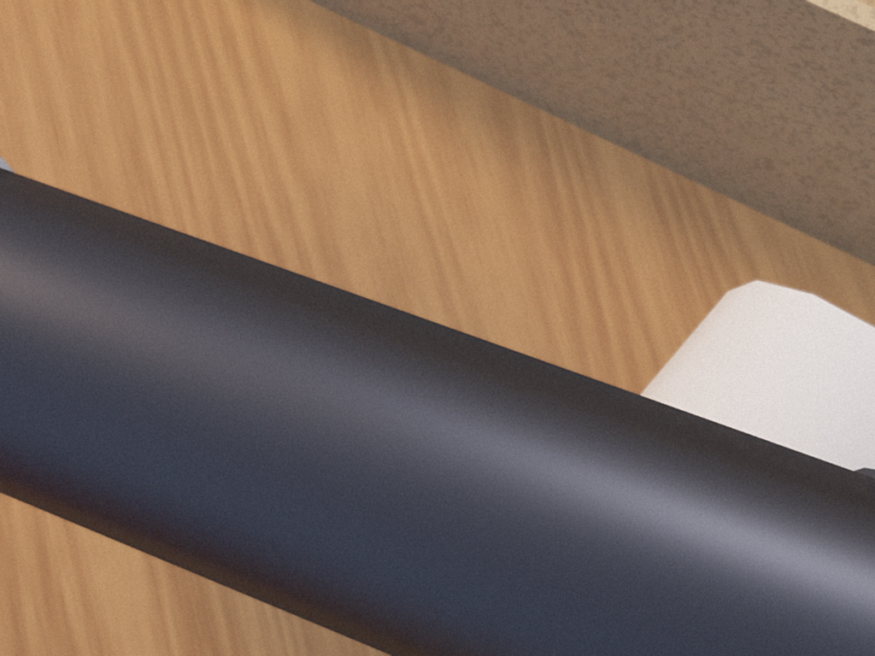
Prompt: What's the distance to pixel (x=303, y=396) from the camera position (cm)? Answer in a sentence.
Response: It's 33.5cm away.

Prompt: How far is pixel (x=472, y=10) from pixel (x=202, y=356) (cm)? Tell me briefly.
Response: Roughly 29.1cm in a straight line.

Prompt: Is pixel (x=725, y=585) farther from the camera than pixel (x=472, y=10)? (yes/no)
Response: No.

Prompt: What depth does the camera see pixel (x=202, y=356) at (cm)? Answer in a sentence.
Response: That's 34.2cm.

